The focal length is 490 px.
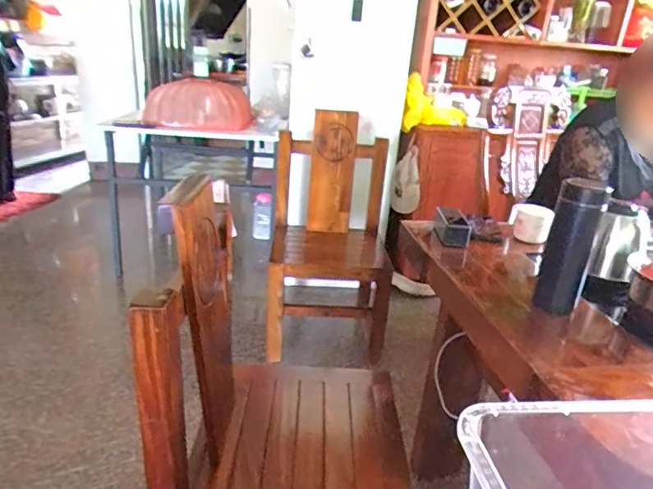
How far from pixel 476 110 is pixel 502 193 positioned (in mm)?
766

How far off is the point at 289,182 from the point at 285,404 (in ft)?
4.009

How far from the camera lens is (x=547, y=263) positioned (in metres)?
0.813

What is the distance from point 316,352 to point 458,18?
1679mm

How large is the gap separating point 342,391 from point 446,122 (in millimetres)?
1605

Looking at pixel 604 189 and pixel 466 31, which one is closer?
pixel 604 189

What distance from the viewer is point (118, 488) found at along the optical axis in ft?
4.160

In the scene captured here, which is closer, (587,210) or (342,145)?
(587,210)

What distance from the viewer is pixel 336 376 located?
1128mm

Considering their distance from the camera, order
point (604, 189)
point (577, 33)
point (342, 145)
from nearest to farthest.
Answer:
point (604, 189), point (342, 145), point (577, 33)

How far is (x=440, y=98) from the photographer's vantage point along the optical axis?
2.495 meters

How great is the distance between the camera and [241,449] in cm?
89.4

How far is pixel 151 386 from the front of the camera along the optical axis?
2.031 ft

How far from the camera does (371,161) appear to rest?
6.610 ft

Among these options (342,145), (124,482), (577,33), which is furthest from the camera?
(577,33)

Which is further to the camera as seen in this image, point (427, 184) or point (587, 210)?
point (427, 184)

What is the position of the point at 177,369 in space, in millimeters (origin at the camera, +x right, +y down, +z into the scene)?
(-199, 167, 646)

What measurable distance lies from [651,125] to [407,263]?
4.033 feet

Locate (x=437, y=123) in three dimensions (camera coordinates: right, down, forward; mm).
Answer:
(516, -564, 2262)

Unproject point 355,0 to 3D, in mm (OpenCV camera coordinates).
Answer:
(118, -1001, 1989)

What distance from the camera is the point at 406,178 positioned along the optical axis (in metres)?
2.314

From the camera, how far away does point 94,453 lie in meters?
1.365

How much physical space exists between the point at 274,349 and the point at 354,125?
3.107 feet
